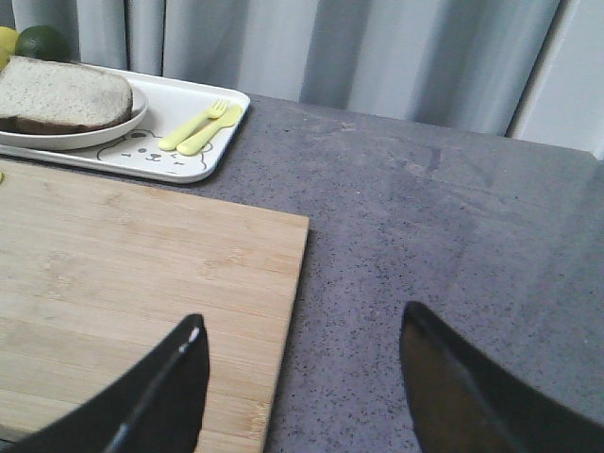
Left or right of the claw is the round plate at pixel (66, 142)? left
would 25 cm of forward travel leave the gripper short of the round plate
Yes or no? Yes.
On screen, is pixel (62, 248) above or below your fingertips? Above.
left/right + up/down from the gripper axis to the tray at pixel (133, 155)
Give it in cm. left 18.5 / down 4.5
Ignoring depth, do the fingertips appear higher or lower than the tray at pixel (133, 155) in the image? Lower.
